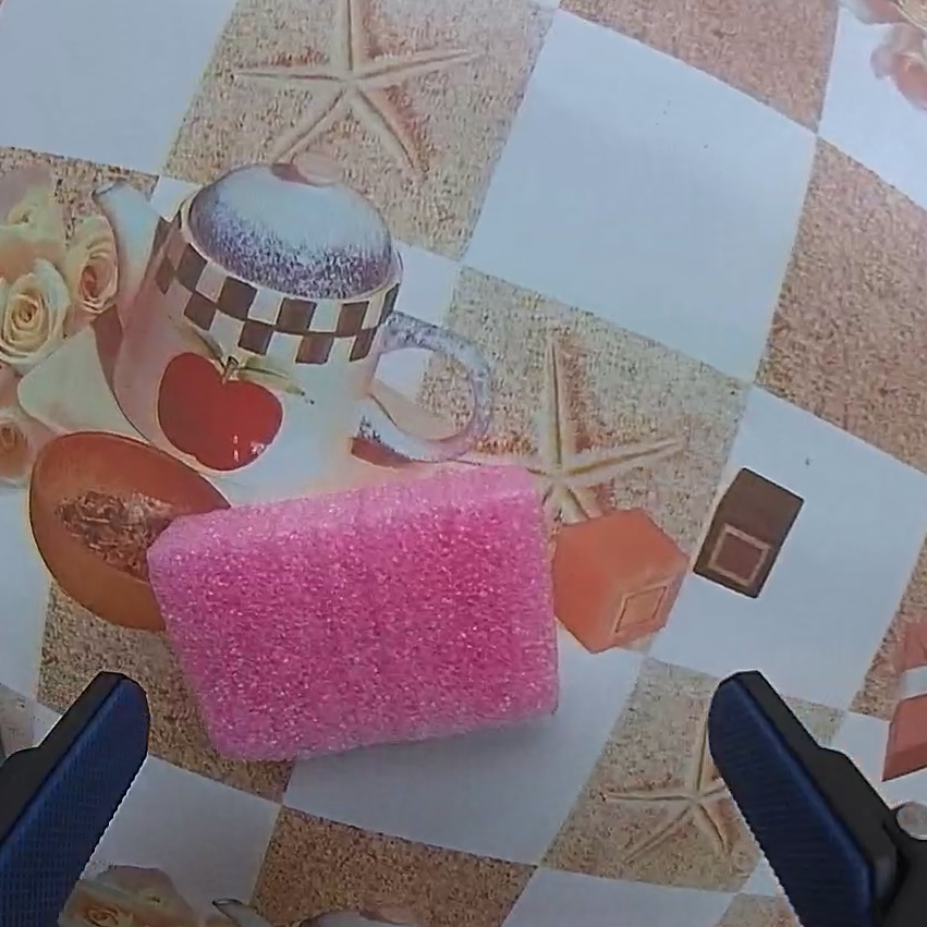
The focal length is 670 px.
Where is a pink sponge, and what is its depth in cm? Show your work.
Position in the image: (387, 612)
Edges: (176, 649), (550, 585)
Size in the image = sqrt((550 - 176)^2 + (649 - 585)^2) = 379 px
True size: about 6.9 cm
Distance = focal length * true size / size in the image = 670 * 6.9 / 379 = 12.2 cm
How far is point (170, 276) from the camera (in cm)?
12.4
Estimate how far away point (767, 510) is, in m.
0.13
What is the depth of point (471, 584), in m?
0.11
